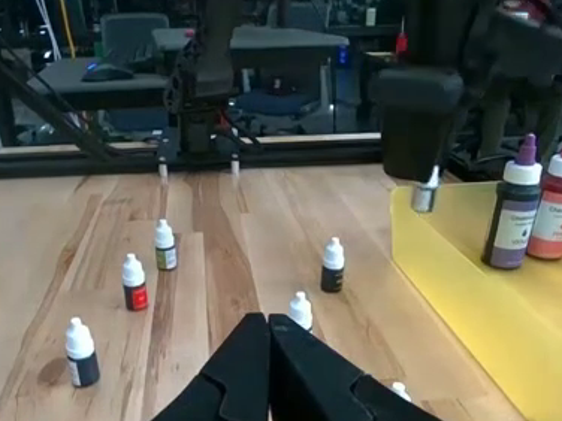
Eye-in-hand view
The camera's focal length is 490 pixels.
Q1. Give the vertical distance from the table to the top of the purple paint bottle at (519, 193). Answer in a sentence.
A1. It reaches 9.7 centimeters.

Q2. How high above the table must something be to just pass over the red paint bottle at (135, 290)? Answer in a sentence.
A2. Its top is 4.1 centimeters up.

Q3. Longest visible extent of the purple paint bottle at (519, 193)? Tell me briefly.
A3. Approximately 11.9 centimeters.

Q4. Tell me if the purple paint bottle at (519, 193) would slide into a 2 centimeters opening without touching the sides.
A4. No

